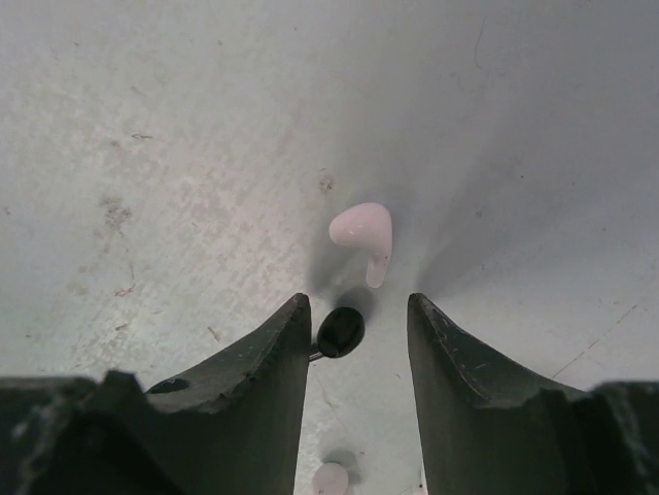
The surface at (324, 172) and the surface at (515, 197) are 2in apart.
Straight-line distance, the surface at (420, 88) to the surface at (196, 400): 4in.
The z-distance from the camera to the surface at (577, 265) is 5in.
The surface at (192, 461) lies at a distance from the surface at (613, 205) of about 5in.
